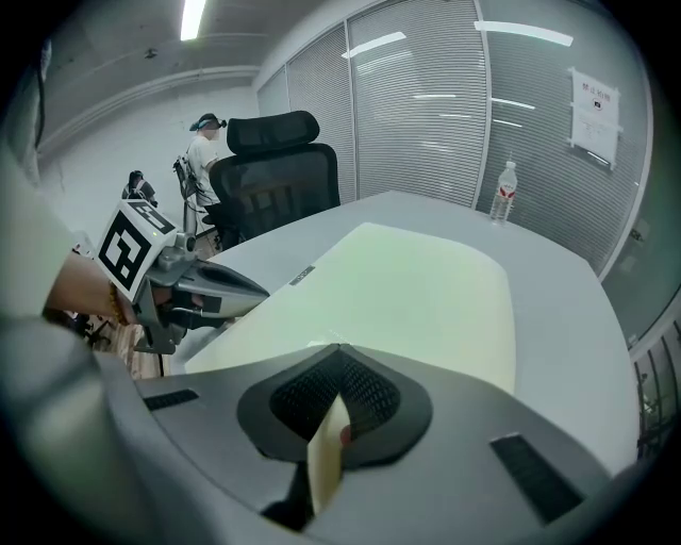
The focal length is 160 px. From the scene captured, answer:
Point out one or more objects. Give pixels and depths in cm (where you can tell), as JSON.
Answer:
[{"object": "black office chair", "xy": [282, 177], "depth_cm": 51.3}, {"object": "water bottle", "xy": [502, 192]}, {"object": "person", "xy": [201, 148]}]

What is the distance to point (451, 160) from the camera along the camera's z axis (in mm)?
811

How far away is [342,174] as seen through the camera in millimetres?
1525

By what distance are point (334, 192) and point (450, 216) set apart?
1.561 ft

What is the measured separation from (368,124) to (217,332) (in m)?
1.60

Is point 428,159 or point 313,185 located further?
point 428,159

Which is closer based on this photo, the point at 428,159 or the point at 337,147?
the point at 428,159

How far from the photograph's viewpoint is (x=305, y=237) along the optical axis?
1.363ft

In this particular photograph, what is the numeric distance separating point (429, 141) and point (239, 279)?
1318 mm

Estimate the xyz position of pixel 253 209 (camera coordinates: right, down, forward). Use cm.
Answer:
(-30.0, -20.8, 49.0)

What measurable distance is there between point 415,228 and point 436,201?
0.35 meters

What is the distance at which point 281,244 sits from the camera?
0.40 metres

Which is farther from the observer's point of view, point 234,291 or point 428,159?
point 428,159

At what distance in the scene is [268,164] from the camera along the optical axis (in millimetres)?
467

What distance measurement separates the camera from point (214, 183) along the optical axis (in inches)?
15.28

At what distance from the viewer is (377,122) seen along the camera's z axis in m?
1.00

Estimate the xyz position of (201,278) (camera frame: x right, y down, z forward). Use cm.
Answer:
(-14.8, 0.9, 13.9)

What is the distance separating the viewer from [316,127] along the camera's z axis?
19.61 inches
